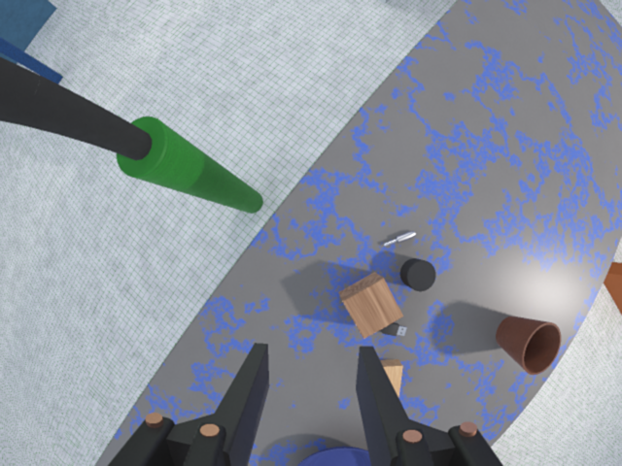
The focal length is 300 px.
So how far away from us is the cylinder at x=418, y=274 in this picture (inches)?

13.5

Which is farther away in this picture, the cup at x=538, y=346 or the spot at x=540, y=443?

spot at x=540, y=443

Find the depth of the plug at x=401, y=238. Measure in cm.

36.5

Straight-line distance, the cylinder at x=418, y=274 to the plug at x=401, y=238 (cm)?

5.0

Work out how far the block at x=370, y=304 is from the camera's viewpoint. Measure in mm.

322

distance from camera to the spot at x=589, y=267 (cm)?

37.0

